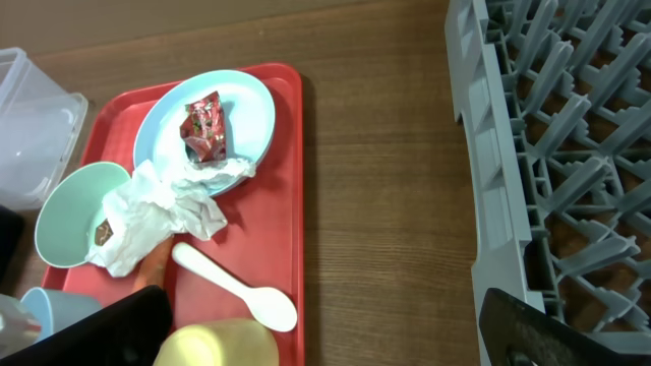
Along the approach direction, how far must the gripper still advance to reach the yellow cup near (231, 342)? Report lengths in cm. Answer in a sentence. Only counting the approach direction, the yellow cup near (231, 342) is forward of the fingertip plane by 9.5 cm.
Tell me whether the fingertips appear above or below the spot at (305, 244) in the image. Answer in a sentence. In the image, the fingertips are below the spot at (305, 244).
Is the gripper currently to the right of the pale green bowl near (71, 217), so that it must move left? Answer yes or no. yes
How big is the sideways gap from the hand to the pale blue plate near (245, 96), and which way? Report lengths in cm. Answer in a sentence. Compared with the fingertips, the pale blue plate near (245, 96) sits off to the side by 9.9 cm to the left.
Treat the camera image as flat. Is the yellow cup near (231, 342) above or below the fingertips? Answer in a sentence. The yellow cup near (231, 342) appears below the fingertips in the camera image.
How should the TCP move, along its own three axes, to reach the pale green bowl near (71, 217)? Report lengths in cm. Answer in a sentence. Measured from the fingertips in the gripper frame, the pale green bowl near (71, 217) lies 29.1 cm to the left, 12.2 cm down and 25.2 cm forward.
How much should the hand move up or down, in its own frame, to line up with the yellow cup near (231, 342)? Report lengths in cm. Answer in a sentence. The up/down offset of the yellow cup near (231, 342) from the tool axis, in gripper coordinates, is 13.2 cm down.
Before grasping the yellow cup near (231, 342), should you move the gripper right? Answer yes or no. no
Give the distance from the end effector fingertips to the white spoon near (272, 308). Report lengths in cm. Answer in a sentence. The white spoon near (272, 308) sits 22.0 cm from the gripper's fingertips.
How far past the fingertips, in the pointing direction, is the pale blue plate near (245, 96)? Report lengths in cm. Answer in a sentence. The approach-axis offset between the TCP and the pale blue plate near (245, 96) is 35.0 cm.
